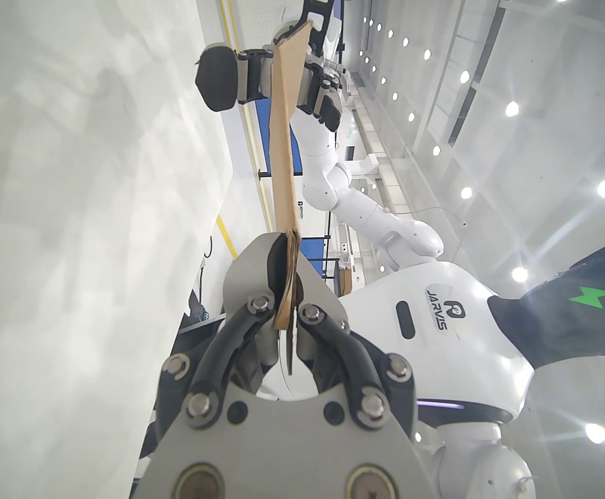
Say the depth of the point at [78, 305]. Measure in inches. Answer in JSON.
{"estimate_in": 8.1}
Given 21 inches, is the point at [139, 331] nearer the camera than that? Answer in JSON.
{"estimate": true}
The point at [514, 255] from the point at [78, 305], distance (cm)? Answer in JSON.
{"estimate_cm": 467.8}
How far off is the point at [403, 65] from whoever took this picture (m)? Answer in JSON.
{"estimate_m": 5.081}
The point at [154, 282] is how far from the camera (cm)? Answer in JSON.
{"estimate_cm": 32.9}
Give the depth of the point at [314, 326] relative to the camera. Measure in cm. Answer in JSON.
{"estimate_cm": 8.2}
